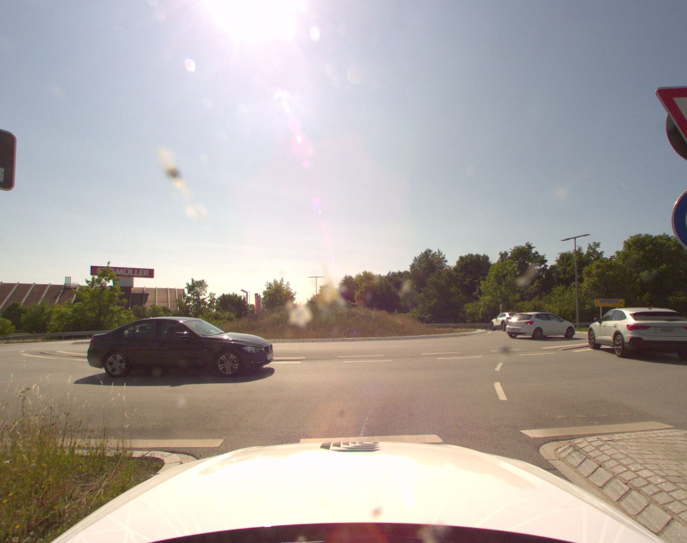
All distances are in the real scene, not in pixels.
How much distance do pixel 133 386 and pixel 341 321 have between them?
1854 cm

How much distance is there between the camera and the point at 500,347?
14.1 m

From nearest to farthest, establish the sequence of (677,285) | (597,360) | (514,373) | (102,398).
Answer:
(102,398), (514,373), (597,360), (677,285)

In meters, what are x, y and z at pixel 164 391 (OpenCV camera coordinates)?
(-3.47, 2.30, 6.76)

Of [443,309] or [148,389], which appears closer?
[148,389]

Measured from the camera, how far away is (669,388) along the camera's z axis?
628 cm

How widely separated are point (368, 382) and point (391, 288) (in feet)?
213

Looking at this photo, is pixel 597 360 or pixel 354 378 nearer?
pixel 354 378

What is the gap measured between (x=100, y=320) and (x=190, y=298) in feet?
52.9

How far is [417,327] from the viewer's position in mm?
26000

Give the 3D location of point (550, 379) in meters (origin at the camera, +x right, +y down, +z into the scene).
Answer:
(4.30, 2.22, 7.24)

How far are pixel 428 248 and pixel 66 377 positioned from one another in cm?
7189

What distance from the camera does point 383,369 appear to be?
28.9 ft

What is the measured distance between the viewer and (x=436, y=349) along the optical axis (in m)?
13.3

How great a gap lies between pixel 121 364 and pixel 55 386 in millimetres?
1318

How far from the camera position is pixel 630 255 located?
178 feet

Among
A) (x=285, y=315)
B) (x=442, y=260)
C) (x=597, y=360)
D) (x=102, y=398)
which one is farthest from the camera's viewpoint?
(x=442, y=260)

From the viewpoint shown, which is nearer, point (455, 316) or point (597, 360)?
point (597, 360)

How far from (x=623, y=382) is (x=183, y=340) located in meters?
9.53

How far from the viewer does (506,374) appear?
310 inches

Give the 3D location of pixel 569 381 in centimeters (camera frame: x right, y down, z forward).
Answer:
(460, 220, 709)

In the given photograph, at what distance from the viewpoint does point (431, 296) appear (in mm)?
57176

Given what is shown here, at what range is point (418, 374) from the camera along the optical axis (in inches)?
313
